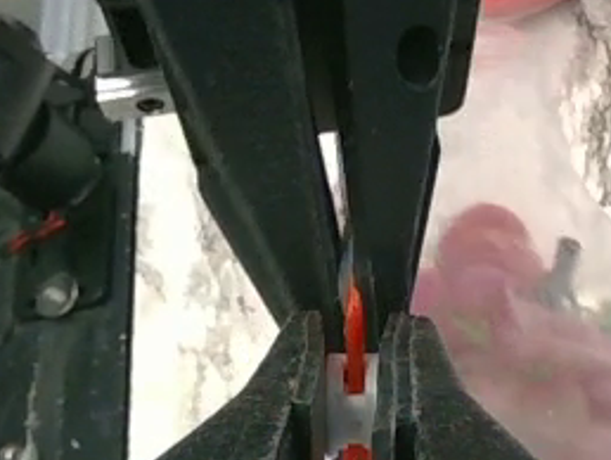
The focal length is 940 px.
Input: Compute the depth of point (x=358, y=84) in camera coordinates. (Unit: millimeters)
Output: Looks like 144 mm.
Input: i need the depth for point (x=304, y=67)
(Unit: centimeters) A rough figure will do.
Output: Depth: 15 cm.
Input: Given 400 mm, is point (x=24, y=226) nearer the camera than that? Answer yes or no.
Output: no
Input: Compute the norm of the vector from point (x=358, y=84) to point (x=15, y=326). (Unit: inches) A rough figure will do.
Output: Around 21 in.
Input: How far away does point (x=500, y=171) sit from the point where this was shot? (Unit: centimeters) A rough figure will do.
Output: That's 52 cm.
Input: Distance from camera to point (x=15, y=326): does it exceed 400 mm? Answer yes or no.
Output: yes
